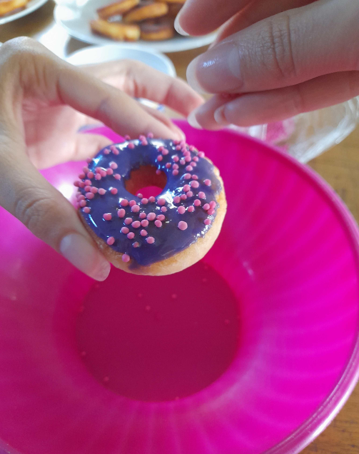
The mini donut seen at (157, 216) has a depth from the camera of 0.138m.
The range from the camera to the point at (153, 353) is 0.185m.
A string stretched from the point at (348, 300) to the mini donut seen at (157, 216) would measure 0.087m.
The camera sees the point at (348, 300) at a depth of 0.166m.
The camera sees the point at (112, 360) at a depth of 0.182m.
